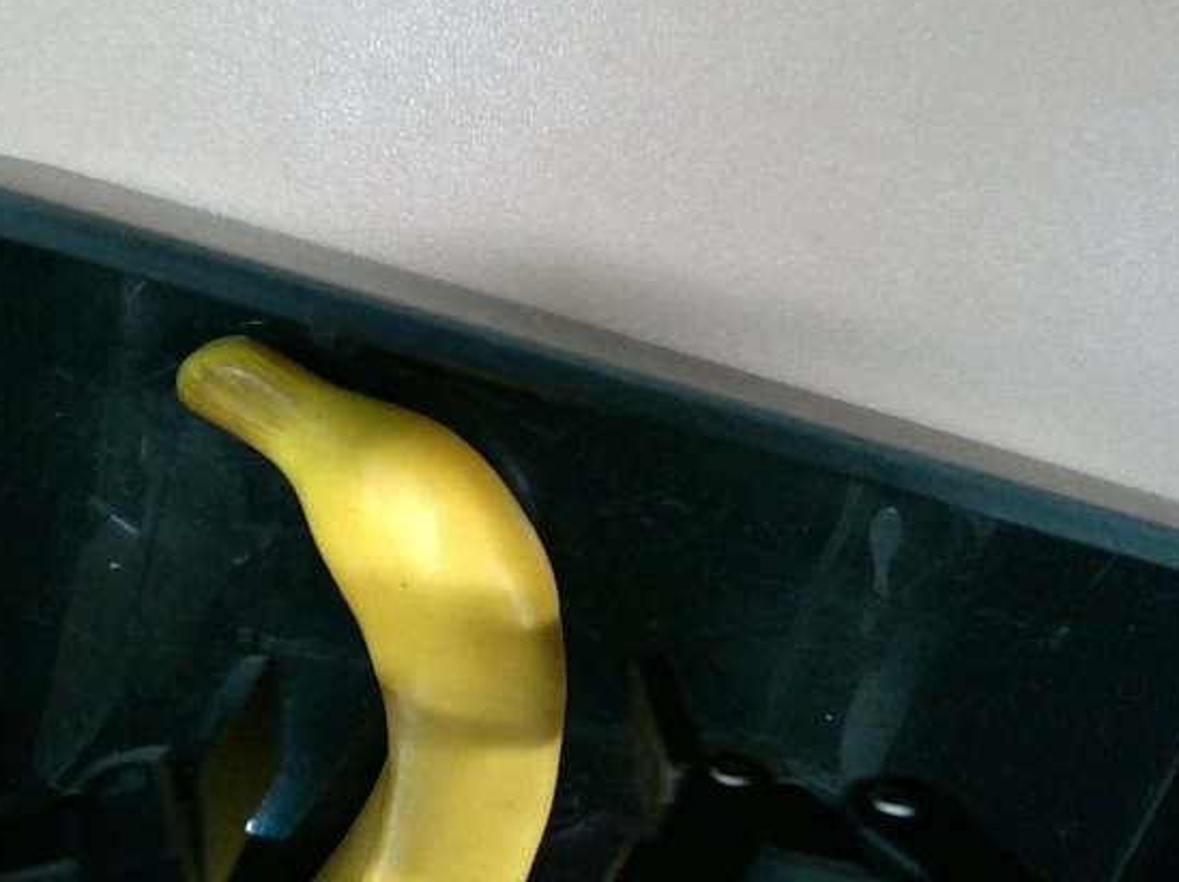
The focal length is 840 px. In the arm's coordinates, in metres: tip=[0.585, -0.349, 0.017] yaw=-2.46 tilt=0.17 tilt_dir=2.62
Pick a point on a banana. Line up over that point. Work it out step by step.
Banana: at (432, 554)
Going straight down, the gripper lands at: (457, 690)
Offset right in the picture ≈ -0.003 m
Offset up in the picture ≈ 0.033 m
Picture right, in the arm's axes = (cos(yaw), sin(yaw)) = (cos(-2.46), sin(-2.46)) = (-0.777, -0.630)
Picture up, in the arm's axes = (-sin(yaw), cos(yaw)) = (0.630, -0.777)
Move = offset right × picture right + offset up × picture up = -0.003 × (-0.777, -0.630) + 0.033 × (0.630, -0.777) = (0.023, -0.024) m
New position = tip + move = (0.585, -0.349) + (0.023, -0.024) = (0.608, -0.373) m
Length of the move = √(0.023² + (-0.024)²) = 0.033 m
Lined up to begin with (within 0.02 m)? 0.033 ≥ 0.02, so no
